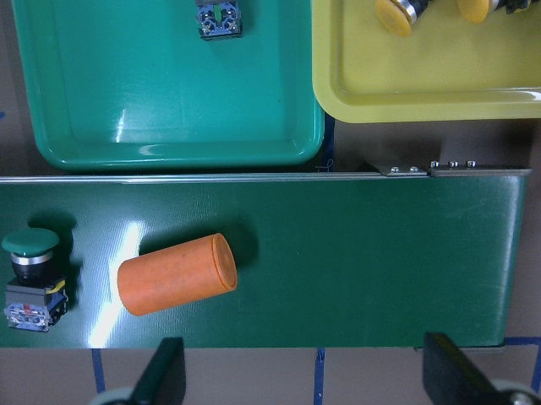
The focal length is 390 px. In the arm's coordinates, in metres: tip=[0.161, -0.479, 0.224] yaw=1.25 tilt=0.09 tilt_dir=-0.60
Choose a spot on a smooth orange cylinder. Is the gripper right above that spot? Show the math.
Smooth orange cylinder: at (194, 270)
Spot straight below the gripper: (291, 236)
Offset right in the picture ~ -0.073 m
Offset up in the picture ~ -0.017 m
Picture right, in the arm's axes = (cos(yaw), sin(yaw)) = (cos(1.25), sin(1.25)) = (0.315, 0.949)
Picture up, in the arm's axes = (-sin(yaw), cos(yaw)) = (-0.949, 0.315)
Move = offset right * picture right + offset up * picture up = -0.073 * (0.315, 0.949) + (-0.017) * (-0.949, 0.315) = (-0.007, -0.075) m
New position = tip + move = (0.161, -0.479) + (-0.007, -0.075) = (0.154, -0.554) m
Distance to move = sqrt((-0.007)**2 + (-0.075)**2) = 0.075 m
Lined up (within 0.02 m)? 0.075 >= 0.02, so no
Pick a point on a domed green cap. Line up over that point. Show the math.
Domed green cap: at (30, 242)
Spot straight below the gripper: (291, 236)
Offset right in the picture ~ -0.202 m
Offset up in the picture ~ 0.003 m
Picture right, in the arm's axes = (cos(yaw), sin(yaw)) = (cos(1.25), sin(1.25)) = (0.315, 0.949)
Picture up, in the arm's axes = (-sin(yaw), cos(yaw)) = (-0.949, 0.315)
Move = offset right * picture right + offset up * picture up = -0.202 * (0.315, 0.949) + 0.003 * (-0.949, 0.315) = (-0.066, -0.191) m
New position = tip + move = (0.161, -0.479) + (-0.066, -0.191) = (0.095, -0.670) m
Distance to move = sqrt((-0.066)**2 + (-0.191)**2) = 0.202 m
Already lined up (within 0.02 m)? 0.202 >= 0.02, so no
